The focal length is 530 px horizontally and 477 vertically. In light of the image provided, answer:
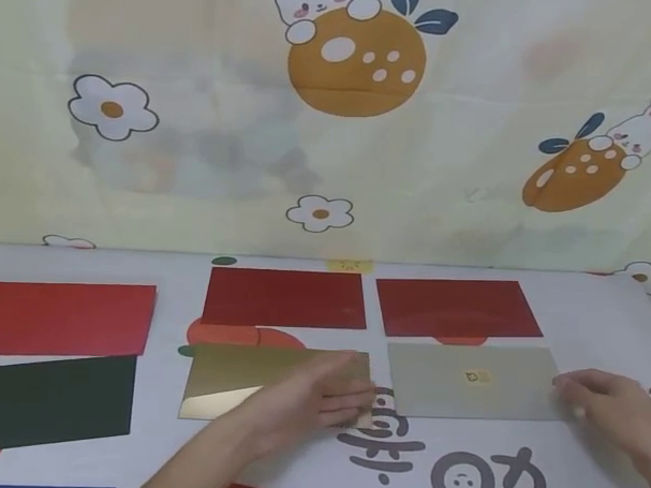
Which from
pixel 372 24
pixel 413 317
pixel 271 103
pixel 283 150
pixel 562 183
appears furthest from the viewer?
pixel 413 317

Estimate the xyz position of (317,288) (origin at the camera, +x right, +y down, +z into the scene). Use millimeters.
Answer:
(-11, 72, 773)

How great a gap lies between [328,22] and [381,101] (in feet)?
0.357

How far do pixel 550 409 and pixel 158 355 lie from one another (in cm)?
48.6

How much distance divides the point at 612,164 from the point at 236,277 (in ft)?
1.736

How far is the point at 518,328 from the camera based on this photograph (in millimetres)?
747

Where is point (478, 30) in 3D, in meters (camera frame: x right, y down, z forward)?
(0.141, -0.220, 0.478)

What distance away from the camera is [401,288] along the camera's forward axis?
2.569ft

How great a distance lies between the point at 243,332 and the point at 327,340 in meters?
0.112

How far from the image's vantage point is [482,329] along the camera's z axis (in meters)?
0.738

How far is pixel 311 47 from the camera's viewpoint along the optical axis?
49.0 centimetres

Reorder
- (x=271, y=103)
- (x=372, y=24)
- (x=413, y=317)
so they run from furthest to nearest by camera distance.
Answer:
1. (x=413, y=317)
2. (x=271, y=103)
3. (x=372, y=24)

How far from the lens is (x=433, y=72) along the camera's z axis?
1.686ft

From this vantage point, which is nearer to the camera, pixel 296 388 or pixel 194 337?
pixel 296 388

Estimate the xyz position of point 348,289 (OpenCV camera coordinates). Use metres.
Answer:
(0.033, 0.073, 0.774)

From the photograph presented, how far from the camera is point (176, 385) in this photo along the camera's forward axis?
63.3 centimetres

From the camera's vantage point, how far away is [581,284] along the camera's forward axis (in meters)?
0.829

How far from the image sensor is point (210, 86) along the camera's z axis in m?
0.530

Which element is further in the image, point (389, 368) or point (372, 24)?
point (389, 368)

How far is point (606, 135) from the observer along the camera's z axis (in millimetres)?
617

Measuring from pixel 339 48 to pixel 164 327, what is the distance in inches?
17.40

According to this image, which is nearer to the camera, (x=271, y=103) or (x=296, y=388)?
(x=296, y=388)

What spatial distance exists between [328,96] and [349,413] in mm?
380
